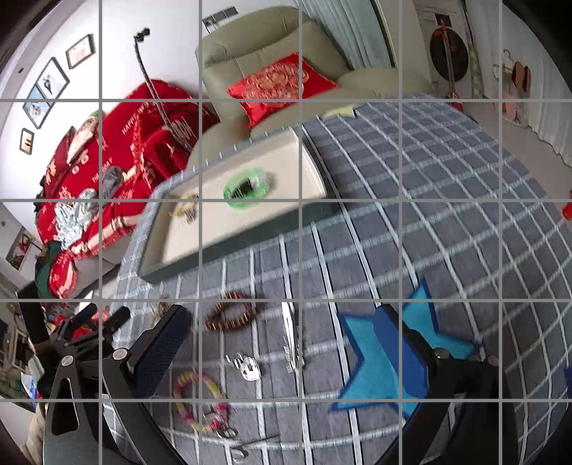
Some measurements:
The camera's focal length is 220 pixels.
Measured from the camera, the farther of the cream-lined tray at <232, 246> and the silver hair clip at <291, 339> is the cream-lined tray.
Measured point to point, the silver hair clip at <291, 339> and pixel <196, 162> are 0.704 m apart.
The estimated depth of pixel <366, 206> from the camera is 0.233 m.
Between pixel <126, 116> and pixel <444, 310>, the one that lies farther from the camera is pixel <126, 116>.
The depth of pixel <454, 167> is 0.209 m.
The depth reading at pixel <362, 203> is 0.237 m.
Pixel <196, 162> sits 0.695 m from the camera.
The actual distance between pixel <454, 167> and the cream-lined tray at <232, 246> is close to 0.307 m.
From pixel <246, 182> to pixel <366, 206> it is 0.179 m.
